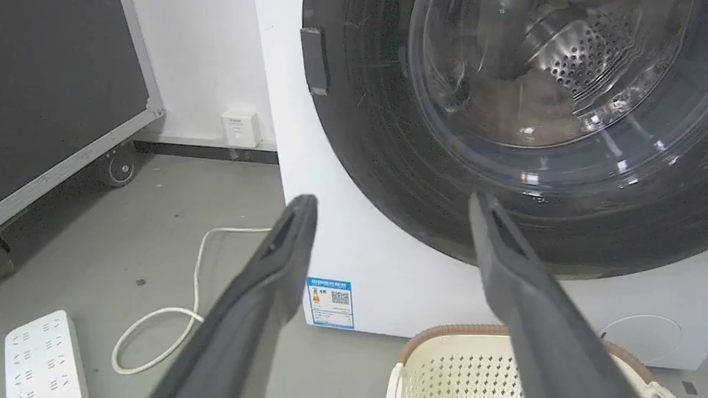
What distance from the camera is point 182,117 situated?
1178mm

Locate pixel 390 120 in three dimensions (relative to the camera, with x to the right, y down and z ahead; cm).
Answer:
(3.8, -8.1, 39.5)

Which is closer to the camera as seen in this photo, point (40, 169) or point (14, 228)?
point (40, 169)

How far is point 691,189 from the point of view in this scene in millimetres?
332

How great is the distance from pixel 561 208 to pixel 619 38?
0.181m

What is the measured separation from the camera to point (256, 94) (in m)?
1.070

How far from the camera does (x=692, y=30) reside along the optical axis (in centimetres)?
30.9

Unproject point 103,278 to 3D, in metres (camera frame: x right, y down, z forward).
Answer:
(-0.506, 0.161, 0.838)

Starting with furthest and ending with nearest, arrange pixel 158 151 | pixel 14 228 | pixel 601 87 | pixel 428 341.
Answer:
pixel 158 151
pixel 14 228
pixel 428 341
pixel 601 87

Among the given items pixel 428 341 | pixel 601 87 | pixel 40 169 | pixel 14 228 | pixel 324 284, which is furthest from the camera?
pixel 14 228

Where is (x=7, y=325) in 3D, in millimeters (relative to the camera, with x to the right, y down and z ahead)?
(-631, 230, 754)

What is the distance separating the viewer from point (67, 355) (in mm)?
658

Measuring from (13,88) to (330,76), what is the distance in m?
0.730

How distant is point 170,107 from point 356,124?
37.78 inches

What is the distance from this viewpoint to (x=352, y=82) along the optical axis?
0.374 metres

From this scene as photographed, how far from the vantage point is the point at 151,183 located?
114.4 cm

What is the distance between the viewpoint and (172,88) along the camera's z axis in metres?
1.128

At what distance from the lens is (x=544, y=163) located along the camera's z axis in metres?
0.422

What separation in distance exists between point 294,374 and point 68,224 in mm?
751

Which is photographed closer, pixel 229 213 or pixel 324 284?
pixel 324 284

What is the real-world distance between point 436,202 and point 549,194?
124 mm

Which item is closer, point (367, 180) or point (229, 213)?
point (367, 180)

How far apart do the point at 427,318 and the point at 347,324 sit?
13.4 cm
